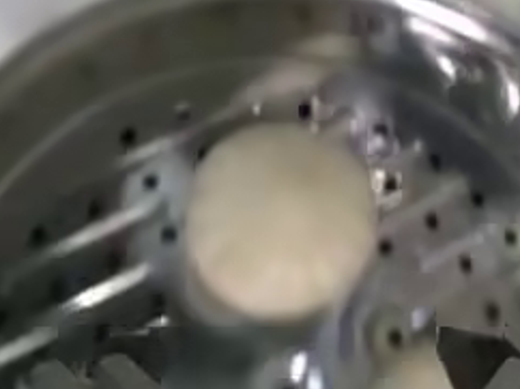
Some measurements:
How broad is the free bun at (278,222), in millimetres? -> 73 millimetres
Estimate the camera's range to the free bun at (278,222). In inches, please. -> 10.1 inches
